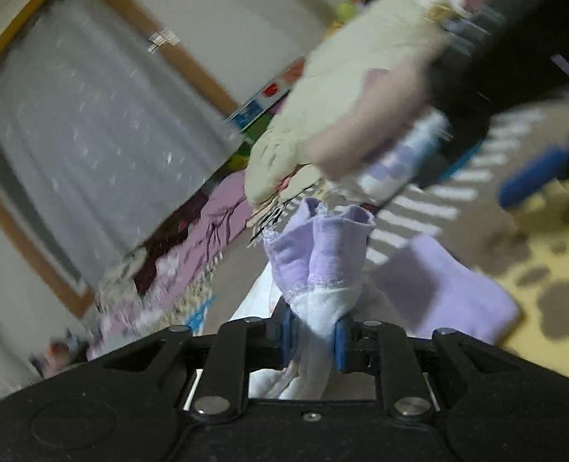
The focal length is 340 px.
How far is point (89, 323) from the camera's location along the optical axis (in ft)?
5.582

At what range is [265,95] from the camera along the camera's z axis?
1626 mm

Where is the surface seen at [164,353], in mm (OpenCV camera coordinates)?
(-32, 32, 81)

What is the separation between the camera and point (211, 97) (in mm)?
1620

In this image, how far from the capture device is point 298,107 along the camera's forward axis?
85.7 centimetres

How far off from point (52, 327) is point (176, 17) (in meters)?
1.956

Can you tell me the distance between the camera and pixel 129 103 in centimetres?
150.7

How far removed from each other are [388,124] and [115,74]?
5.422 ft

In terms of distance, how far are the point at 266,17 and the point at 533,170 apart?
185.7 cm

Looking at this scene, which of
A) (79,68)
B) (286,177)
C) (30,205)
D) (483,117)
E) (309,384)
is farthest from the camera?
(30,205)

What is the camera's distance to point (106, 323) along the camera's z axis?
4.349 feet

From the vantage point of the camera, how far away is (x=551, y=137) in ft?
0.655

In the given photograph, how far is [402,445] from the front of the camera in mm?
48

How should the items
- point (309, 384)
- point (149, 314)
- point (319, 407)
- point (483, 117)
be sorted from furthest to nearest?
1. point (149, 314)
2. point (309, 384)
3. point (483, 117)
4. point (319, 407)

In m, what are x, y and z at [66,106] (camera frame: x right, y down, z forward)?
(-1.197, -0.661, 1.465)

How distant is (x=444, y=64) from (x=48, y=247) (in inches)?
85.56

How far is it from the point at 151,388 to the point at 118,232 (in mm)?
1736

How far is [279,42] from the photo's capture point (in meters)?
1.622

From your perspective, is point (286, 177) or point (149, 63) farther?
point (149, 63)

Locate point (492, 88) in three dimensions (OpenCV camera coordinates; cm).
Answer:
(6.7, -4.7, 8.8)

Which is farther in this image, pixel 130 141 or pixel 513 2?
pixel 130 141

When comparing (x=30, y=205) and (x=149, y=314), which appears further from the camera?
(x=30, y=205)

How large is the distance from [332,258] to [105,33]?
193.0 cm
